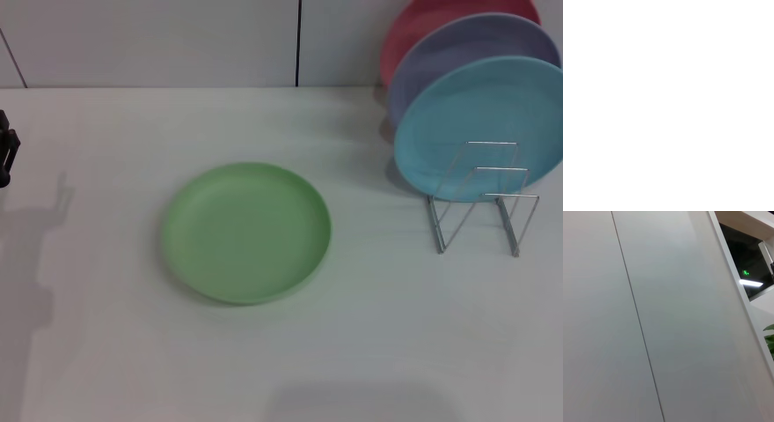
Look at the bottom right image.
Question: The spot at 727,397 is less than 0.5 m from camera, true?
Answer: No

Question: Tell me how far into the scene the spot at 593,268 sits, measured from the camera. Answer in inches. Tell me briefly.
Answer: The distance between the lens and the spot at 593,268 is 24.1 in.

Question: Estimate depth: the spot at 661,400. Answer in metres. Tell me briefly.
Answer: The range from the camera to the spot at 661,400 is 0.616 m.

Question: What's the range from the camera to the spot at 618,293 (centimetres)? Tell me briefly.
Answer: Seen from the camera, the spot at 618,293 lies at a depth of 63.4 cm.

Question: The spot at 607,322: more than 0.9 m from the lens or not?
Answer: No

